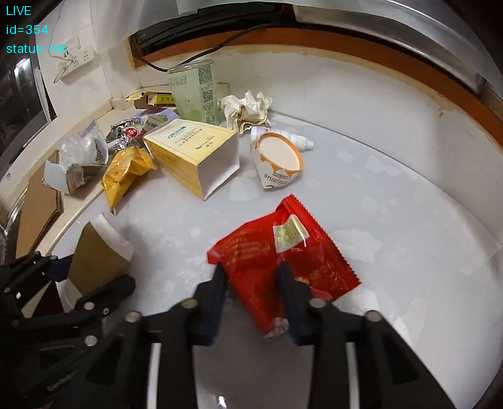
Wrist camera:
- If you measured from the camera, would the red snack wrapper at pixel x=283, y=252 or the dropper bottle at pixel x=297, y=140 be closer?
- The red snack wrapper
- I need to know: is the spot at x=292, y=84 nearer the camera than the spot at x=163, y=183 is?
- No
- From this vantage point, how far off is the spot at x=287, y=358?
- Approx. 9.6 centimetres
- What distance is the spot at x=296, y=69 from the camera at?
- Approx. 20.8 centimetres
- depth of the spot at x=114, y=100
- Approx. 46.1 centimetres
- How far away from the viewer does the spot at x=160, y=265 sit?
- Approx. 14.0 centimetres
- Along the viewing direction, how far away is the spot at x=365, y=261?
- Approx. 13.1 centimetres
